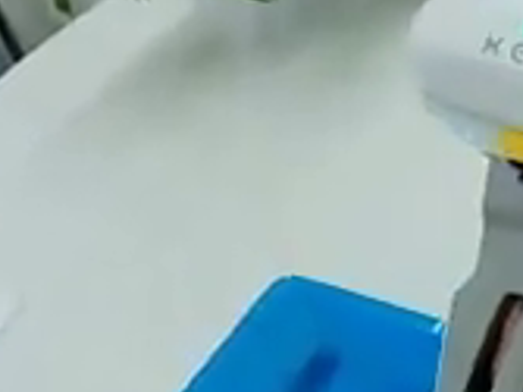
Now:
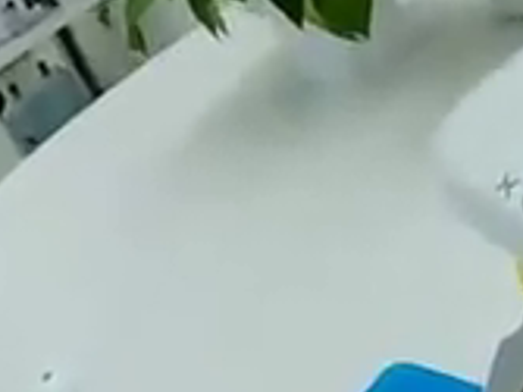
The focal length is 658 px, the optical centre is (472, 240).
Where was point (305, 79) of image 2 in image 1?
[218, 37]
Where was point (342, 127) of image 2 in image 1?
[252, 79]
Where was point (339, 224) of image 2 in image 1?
[246, 166]
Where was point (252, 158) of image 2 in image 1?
[168, 110]
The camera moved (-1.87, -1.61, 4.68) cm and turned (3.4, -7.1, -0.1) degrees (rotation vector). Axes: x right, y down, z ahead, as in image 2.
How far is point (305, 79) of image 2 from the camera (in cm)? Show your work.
In image 1: (218, 37)
Lens distortion: too large to triangulate
Depth by eye ≈ 69.2 cm
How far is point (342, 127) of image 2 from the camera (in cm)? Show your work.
In image 1: (252, 79)
Lens distortion: too large to triangulate
Depth by eye ≈ 57.6 cm
